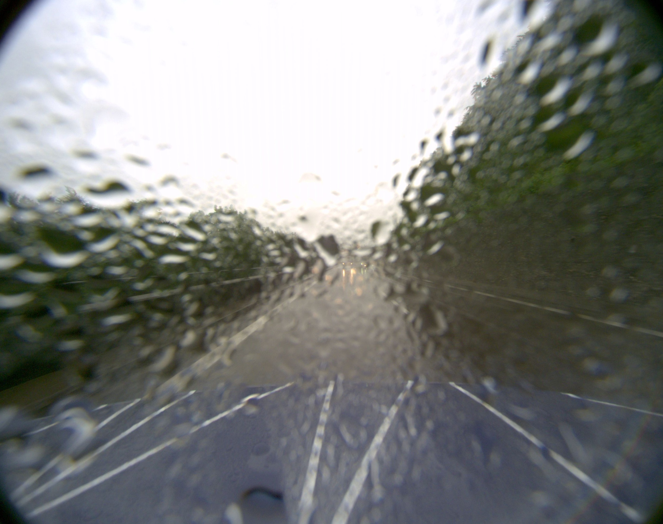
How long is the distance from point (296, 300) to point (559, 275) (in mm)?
9761

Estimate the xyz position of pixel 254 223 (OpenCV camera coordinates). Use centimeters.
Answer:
(-1062, -556, 3157)

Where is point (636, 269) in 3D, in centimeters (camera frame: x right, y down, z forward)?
(784, 12, 601)

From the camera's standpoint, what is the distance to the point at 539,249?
922 cm

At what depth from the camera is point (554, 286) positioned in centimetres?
816

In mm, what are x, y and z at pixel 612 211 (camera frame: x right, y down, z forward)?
(8367, -1578, 6959)

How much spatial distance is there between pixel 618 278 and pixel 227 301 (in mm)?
11246

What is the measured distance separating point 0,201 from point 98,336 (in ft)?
92.1

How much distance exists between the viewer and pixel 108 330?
3682 mm

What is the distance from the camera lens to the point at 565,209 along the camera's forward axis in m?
8.56

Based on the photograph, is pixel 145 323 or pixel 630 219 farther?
pixel 630 219

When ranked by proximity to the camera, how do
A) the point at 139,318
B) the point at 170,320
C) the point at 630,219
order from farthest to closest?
the point at 630,219 → the point at 170,320 → the point at 139,318

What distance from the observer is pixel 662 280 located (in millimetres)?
5507

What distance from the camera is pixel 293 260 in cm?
5947

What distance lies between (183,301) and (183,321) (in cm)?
48

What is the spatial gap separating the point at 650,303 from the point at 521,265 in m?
4.33

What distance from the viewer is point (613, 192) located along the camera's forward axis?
709cm

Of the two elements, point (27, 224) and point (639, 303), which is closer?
point (639, 303)

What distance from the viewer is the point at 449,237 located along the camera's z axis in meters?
17.9

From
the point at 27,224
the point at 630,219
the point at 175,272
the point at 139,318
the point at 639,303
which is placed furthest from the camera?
the point at 175,272

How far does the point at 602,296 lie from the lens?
659cm

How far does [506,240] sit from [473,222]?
12.7ft
